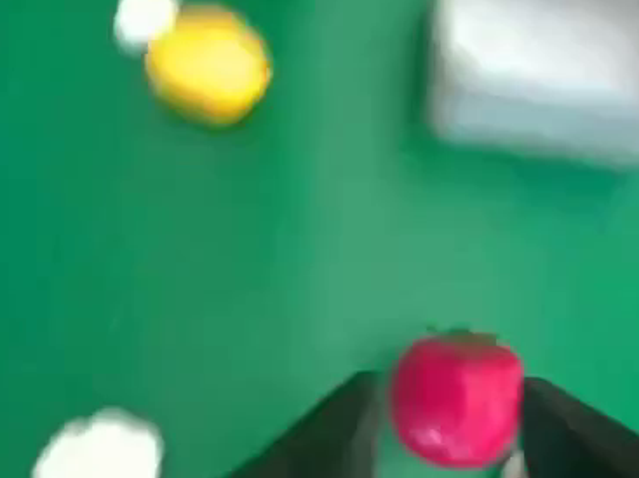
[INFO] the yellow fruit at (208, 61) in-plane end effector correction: 12.1 centimeters to the left, 7.1 centimeters up
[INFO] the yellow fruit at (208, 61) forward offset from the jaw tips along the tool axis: 25.4 centimeters
